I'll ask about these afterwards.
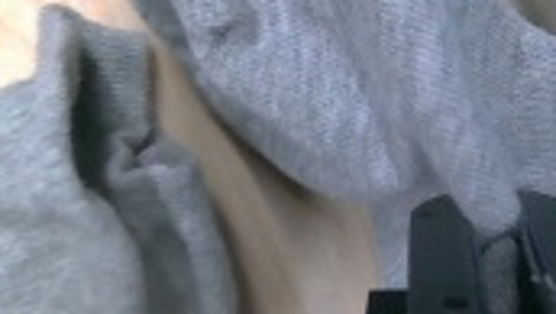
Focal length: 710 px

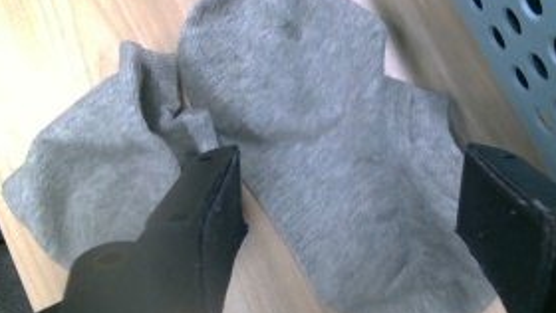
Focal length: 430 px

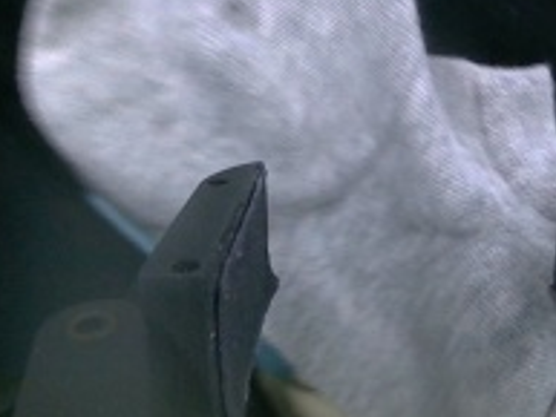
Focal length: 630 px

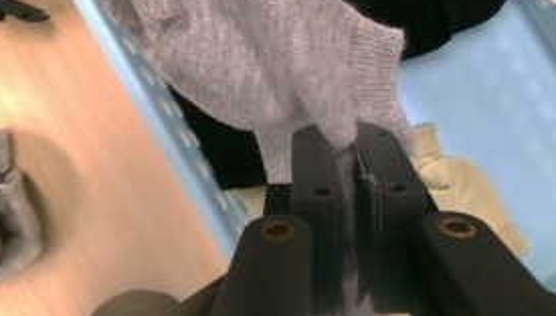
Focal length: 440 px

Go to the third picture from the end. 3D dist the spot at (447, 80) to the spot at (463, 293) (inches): 3.0
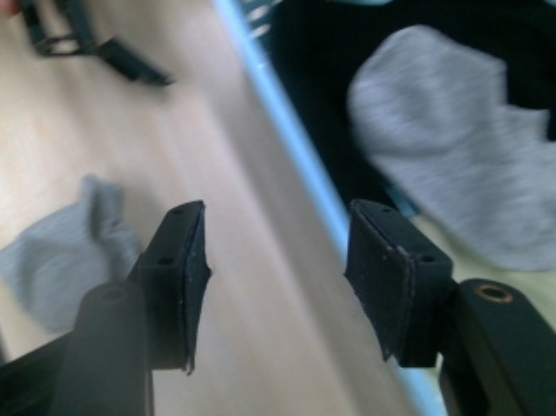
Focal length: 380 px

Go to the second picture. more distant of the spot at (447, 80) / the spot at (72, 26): spot at (72, 26)
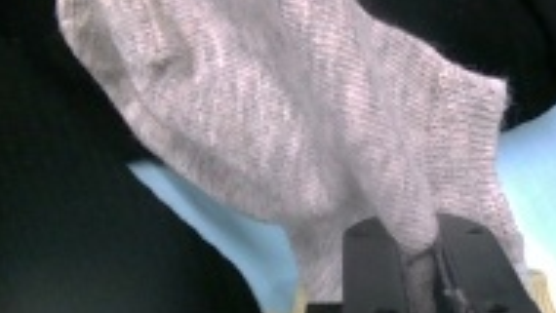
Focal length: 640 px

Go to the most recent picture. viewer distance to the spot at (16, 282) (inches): 5.5
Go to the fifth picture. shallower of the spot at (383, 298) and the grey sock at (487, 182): spot at (383, 298)
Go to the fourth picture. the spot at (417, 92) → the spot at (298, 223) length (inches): 7.7
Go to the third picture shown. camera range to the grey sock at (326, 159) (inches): 3.9
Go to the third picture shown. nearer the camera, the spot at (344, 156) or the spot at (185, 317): spot at (185, 317)
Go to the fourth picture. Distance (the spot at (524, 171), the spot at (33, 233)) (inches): 10.6
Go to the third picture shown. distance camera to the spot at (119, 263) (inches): 4.3
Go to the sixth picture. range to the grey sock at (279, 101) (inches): 4.9
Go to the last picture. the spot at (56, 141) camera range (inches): 6.3
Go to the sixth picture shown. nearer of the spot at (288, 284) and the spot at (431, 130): spot at (431, 130)
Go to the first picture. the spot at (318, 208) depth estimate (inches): 6.1
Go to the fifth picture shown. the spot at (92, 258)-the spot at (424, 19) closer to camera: spot at (92, 258)
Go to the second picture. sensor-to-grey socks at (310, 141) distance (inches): 6.4
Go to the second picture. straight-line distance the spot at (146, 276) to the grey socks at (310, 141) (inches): 4.1
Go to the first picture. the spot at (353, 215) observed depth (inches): 6.1
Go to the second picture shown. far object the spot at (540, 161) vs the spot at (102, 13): spot at (102, 13)
